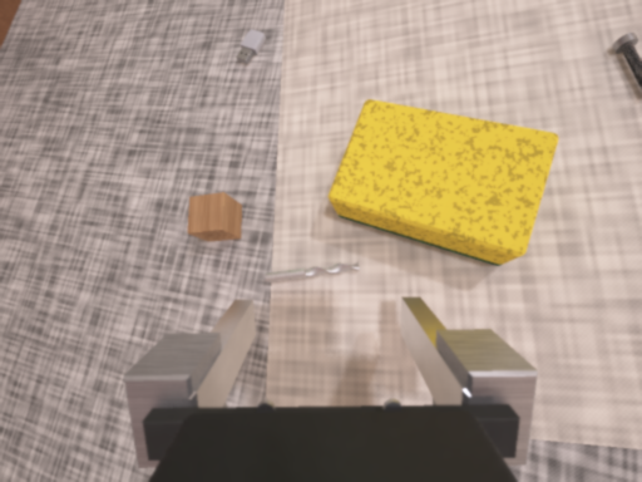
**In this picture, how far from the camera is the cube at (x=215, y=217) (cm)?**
around 22.1 centimetres

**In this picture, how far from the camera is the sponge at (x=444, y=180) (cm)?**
around 17.7 centimetres

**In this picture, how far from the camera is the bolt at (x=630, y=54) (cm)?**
around 19.9 centimetres

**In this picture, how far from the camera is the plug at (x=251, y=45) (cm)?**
around 27.7 centimetres

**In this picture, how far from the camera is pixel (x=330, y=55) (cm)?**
around 26.2 centimetres

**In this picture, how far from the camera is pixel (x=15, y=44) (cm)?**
around 37.6 centimetres

